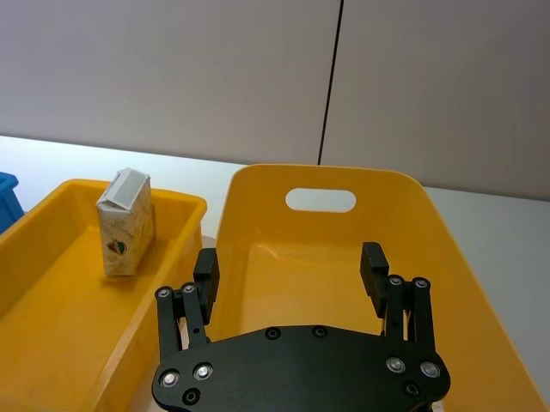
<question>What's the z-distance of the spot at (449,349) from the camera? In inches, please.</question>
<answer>10.0</answer>
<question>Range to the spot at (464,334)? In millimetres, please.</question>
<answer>239</answer>
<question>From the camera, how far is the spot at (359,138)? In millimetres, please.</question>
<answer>467</answer>
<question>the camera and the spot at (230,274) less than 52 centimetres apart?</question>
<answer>yes</answer>
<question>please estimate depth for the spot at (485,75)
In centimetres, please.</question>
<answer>38.5</answer>
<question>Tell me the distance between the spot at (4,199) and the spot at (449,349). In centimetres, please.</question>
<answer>47.9</answer>
